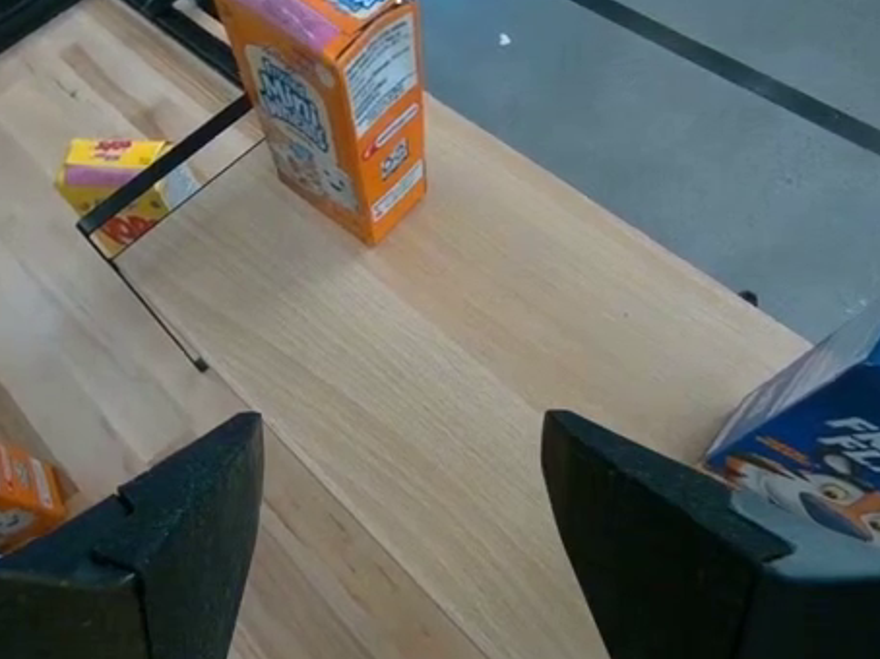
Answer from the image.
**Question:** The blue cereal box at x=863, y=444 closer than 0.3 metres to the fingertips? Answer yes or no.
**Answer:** yes

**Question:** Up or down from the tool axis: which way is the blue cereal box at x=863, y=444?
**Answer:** down

